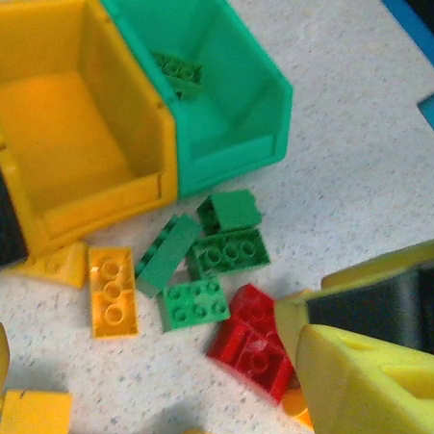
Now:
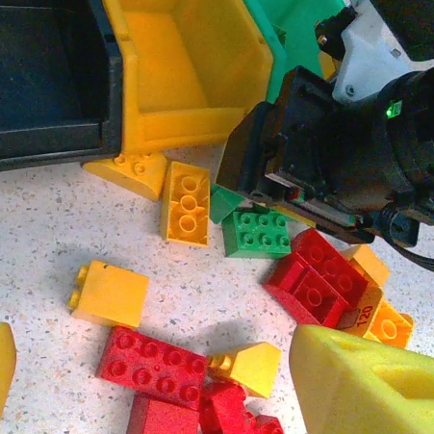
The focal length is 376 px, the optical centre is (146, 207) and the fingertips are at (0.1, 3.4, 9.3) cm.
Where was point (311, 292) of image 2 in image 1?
[255, 356]
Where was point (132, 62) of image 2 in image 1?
[13, 173]
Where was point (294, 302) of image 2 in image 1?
[238, 373]
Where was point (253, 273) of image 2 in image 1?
[196, 343]
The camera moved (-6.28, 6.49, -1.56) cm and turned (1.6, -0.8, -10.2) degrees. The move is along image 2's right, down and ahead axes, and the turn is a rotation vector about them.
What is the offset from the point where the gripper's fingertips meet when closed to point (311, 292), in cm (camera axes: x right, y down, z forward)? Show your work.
Same point in image 1: (255, 356)
Lens distortion: small
With the camera's turn undone = (255, 356) rotated by (-1.6, 0.8, 10.2) degrees = (233, 387)
Parallax in y = 387 - 292 = 95 px
Pixels from centre = 387 - 207 = 180 px
Depth = (focal length * move down - pixels from centre * move ahead) / parallax = (376 * 6.49 - 180 * (-1.56)) / 95 = (2440.24 - (-280.8)) / 95 = 2721.04 / 95 = 28.6 cm
Right of the camera ≈ 12.7 cm
Down from the camera ≈ 6.5 cm
From the fingertips = (right, down, depth) - fingertips = (12.7, 6.5, 28.6) - (0.1, 3.4, 9.3) = (12.6, 3.1, 19.3) cm
Is that point where the fingertips would close? no
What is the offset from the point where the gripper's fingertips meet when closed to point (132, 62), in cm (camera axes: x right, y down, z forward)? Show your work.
Same point in image 1: (13, 173)
Lens distortion: small
With the camera's turn undone = (13, 173) rotated by (-1.6, 0.8, 10.2) degrees = (26, 161)
Parallax in x = 26 - 132 = -106 px
Pixels from centre = 26 - 146 = -120 px
Depth = (focal length * move right - pixels from centre * move ahead) / parallax = (376 * (-6.28) - (-120) * (-1.56)) / (-106) = (-2361.28 - 187.2) / (-106) = -2548.48 / (-106) = 24.0 cm
Right of the camera = (x - centre x) * depth / focal length = (132 - 146) * 24.0 / 376 = -0.9 cm
Down from the camera = (y - centre y) * depth / focal length = (62 - 207) * 24.0 / 376 = -9.3 cm
From the fingertips = (right, down, depth) - fingertips = (-0.9, -9.3, 24.0) - (0.1, 3.4, 9.3) = (-1.0, -12.7, 14.7) cm
Is that point where the fingertips would close? no
